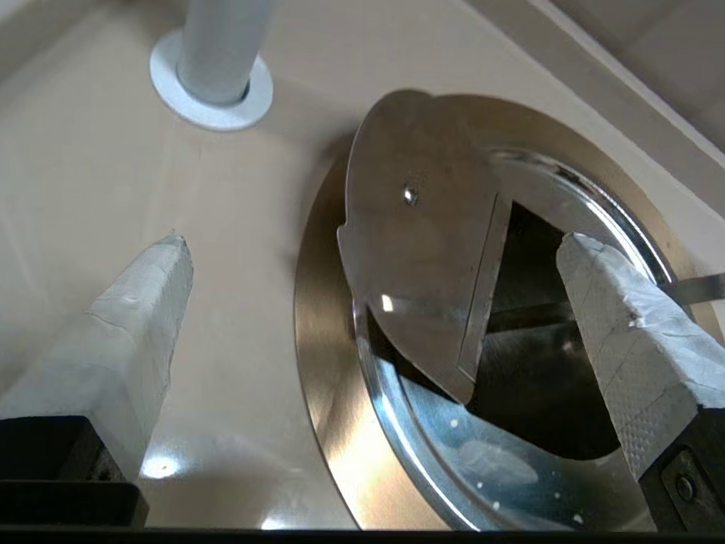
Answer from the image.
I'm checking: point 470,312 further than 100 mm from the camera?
yes
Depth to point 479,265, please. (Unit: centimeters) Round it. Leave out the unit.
26
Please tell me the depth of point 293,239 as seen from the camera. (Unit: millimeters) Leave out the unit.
220
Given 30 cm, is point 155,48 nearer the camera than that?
yes
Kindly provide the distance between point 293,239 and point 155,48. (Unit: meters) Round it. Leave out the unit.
0.11
